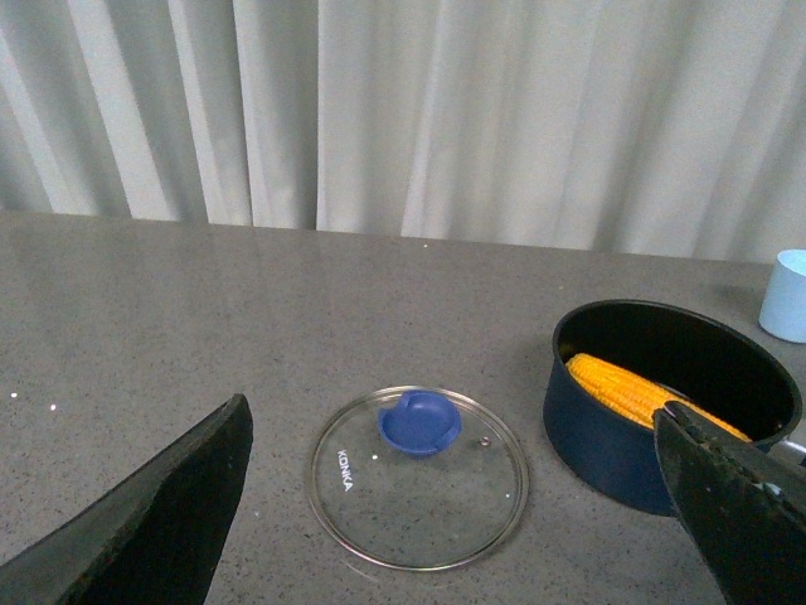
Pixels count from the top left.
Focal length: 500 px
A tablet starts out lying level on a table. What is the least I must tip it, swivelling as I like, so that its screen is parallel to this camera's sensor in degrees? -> 59 deg
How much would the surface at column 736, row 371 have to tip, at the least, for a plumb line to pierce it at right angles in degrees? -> 87 deg
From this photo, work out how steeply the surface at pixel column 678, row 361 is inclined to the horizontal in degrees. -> 88 deg
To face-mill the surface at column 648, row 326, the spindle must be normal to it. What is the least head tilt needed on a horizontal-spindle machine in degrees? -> 2 deg
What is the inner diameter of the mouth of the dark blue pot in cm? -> 15.2 centimetres
